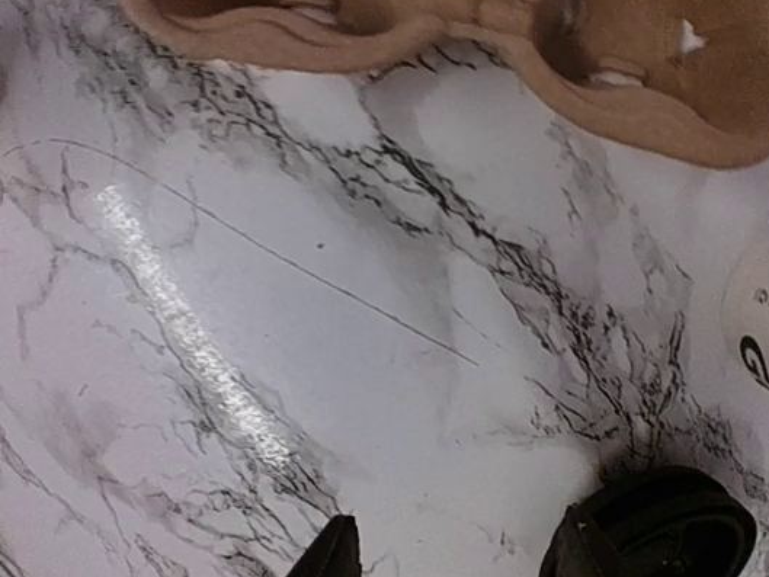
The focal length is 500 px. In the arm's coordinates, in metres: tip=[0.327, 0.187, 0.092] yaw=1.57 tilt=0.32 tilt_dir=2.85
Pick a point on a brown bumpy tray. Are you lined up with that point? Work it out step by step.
Brown bumpy tray: at (592, 25)
Where the gripper would land: (434, 396)
Gap right in the picture ≈ 0.057 m
Gap up in the picture ≈ 0.132 m
Picture right, in the arm's axes = (cos(yaw), sin(yaw)) = (cos(1.57), sin(1.57)) = (0.001, 1.000)
Picture up, in the arm's axes = (-sin(yaw), cos(yaw)) = (-1.000, 0.001)
Move = gap right × picture right + gap up × picture up = 0.057 × (0.001, 1.000) + 0.132 × (-1.000, 0.001) = (-0.132, 0.057) m
Goal = tip + move = (0.327, 0.187) + (-0.132, 0.057) = (0.195, 0.244) m
Distance to move = √((-0.132)² + 0.057²) = 0.144 m
Lined up (within 0.02 m)? 0.144 ≥ 0.02, so no
